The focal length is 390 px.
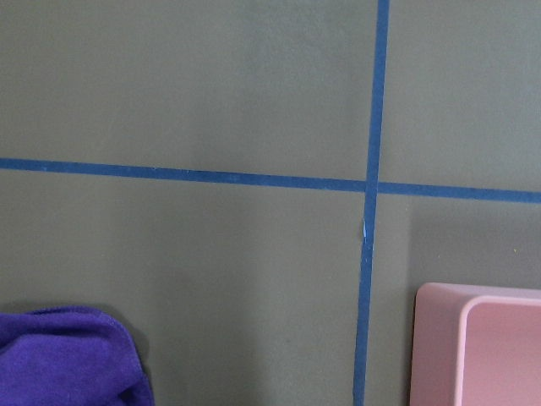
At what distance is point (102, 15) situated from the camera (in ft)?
1.154

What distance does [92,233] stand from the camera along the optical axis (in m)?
0.346

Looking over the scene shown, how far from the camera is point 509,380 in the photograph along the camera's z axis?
1.089ft

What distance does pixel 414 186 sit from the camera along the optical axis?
34.2 centimetres

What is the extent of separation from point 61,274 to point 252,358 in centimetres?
18.4

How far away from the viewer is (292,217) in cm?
34.3

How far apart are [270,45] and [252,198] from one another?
0.137 metres

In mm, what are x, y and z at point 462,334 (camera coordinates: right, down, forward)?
(116, 80, 236)

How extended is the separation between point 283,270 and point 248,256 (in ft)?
0.107

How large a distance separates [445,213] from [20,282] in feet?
1.245

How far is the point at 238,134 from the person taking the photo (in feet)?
1.136

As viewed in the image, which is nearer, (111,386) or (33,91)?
(111,386)

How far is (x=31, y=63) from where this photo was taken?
35.2cm

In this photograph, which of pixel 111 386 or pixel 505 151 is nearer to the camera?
pixel 111 386

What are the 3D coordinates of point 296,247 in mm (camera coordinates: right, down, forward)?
(22, 40, 342)

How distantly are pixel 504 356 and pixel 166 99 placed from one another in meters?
0.368

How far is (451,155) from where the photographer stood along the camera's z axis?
0.342m

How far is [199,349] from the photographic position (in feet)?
1.119

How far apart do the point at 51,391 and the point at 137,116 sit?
0.754 feet

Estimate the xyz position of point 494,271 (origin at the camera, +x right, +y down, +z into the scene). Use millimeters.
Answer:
(194, 61, 339)
